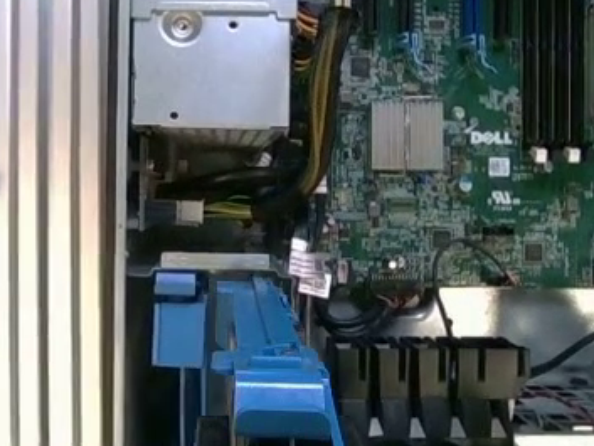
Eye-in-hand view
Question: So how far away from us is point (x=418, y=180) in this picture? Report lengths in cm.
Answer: about 41.4 cm

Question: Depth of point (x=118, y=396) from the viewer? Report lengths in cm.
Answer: about 25.2 cm

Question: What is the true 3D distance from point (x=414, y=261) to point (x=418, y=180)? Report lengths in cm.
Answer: about 4.9 cm

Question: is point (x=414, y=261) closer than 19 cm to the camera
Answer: no

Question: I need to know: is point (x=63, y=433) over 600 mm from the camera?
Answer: no

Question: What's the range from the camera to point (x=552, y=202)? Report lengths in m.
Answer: about 0.427 m

